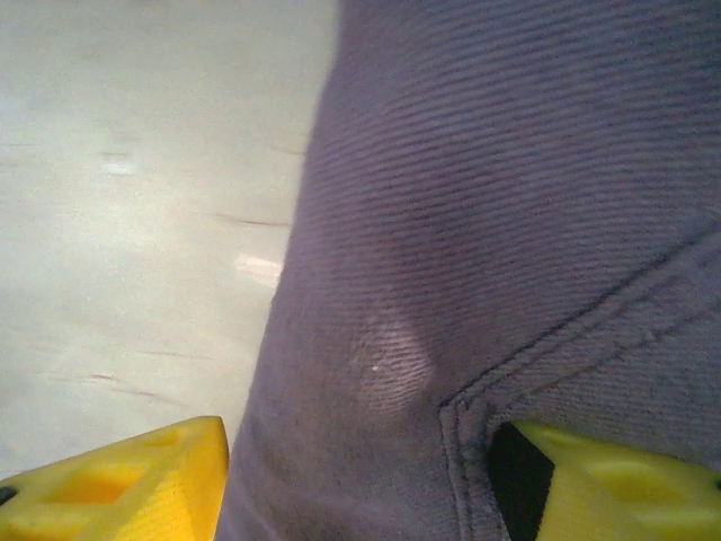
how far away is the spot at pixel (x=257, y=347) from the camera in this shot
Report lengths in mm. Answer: 113 millimeters.
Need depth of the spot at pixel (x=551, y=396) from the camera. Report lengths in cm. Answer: 8.5 centimeters.
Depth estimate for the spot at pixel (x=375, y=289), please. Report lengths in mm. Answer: 88 millimeters.
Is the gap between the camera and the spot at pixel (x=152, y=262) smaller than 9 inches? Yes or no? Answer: Yes.
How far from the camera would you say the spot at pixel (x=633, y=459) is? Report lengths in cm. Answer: 7.0 centimeters.
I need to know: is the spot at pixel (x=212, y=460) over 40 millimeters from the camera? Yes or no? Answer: Yes.
